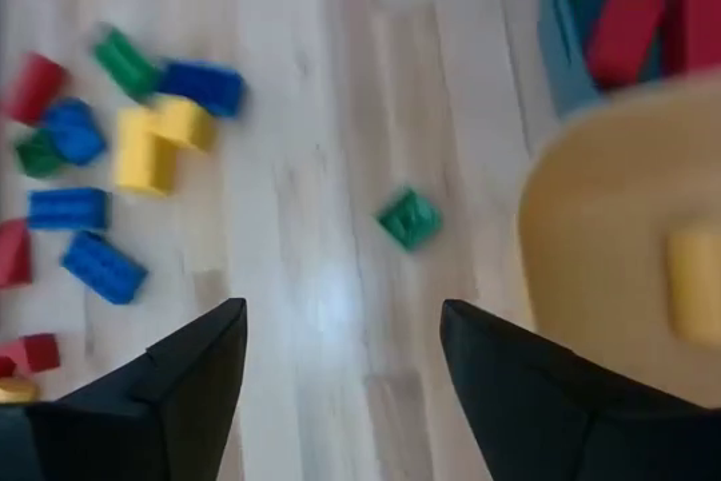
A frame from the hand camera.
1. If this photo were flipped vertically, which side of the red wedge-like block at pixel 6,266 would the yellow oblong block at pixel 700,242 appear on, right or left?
right
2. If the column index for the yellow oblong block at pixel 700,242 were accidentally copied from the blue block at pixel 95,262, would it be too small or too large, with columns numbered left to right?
too small
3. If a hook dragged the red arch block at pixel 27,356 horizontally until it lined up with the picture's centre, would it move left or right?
right
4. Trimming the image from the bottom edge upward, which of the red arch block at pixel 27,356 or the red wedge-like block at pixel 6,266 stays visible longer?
the red wedge-like block
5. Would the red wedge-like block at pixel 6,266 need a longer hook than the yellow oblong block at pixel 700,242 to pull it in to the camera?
yes
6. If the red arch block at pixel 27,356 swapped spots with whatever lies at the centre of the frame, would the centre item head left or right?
left
